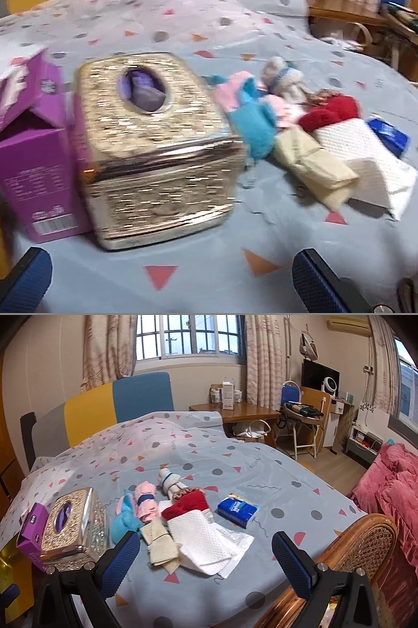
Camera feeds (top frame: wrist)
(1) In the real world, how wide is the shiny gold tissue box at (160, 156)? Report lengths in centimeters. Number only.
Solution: 11.0
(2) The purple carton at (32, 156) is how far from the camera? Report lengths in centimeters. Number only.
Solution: 18.0
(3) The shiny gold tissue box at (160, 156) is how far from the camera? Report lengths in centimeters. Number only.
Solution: 18.6
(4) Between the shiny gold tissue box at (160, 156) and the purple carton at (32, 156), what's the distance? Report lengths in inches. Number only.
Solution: 3.4
